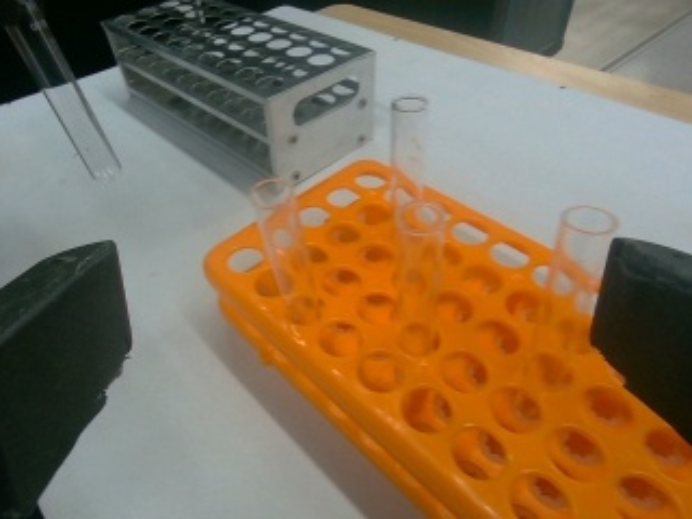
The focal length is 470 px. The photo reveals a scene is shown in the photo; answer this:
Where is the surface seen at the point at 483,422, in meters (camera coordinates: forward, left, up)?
(0.168, -0.048, -0.058)

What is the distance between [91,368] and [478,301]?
16.6 cm

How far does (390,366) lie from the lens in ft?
0.615

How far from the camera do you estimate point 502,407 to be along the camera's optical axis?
0.175 m

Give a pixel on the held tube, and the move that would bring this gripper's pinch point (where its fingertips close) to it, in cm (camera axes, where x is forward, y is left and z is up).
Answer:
[68,98], offset (7.4, 11.8, 7.2)

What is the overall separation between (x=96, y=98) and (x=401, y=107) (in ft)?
1.302

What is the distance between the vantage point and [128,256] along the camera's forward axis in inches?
11.91

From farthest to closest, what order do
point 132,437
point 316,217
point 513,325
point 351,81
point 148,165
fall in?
point 148,165 → point 351,81 → point 316,217 → point 132,437 → point 513,325

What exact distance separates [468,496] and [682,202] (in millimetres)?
279

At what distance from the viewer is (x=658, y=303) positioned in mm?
73

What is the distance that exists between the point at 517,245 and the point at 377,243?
68mm

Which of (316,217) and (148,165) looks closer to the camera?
(316,217)

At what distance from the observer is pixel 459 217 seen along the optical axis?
245mm

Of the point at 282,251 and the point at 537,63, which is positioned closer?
the point at 282,251

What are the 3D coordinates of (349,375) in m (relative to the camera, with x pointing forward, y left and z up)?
(0.182, -0.001, -0.045)

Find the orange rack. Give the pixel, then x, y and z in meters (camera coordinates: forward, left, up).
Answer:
(472, 398), at (0.174, -0.046, -0.051)

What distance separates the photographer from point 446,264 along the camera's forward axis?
0.754 feet

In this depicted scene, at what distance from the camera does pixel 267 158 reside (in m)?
0.344

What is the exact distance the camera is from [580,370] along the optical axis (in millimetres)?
182
